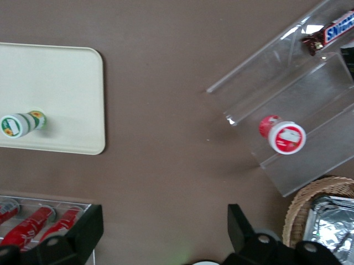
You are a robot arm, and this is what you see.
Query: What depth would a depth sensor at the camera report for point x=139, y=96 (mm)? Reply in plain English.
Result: The camera sees point x=139, y=96 at a depth of 521 millimetres.
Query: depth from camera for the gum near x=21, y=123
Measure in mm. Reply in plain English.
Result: From where the picture was taken, the gum near x=21, y=123 is about 477 millimetres away.
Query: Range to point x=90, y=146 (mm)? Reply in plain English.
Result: The camera sees point x=90, y=146 at a depth of 563 millimetres.
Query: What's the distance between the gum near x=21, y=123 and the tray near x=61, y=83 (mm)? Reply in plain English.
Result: The distance of the gum near x=21, y=123 from the tray near x=61, y=83 is about 129 millimetres.
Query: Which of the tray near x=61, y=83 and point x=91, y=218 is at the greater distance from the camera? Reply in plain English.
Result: Of the tray near x=61, y=83 and point x=91, y=218, the one with the larger depth is the tray near x=61, y=83.
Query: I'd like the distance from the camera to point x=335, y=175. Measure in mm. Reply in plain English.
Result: From the viewpoint of this photo, point x=335, y=175 is 537 millimetres away.
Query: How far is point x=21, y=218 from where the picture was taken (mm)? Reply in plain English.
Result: Point x=21, y=218 appears at a camera distance of 638 millimetres.
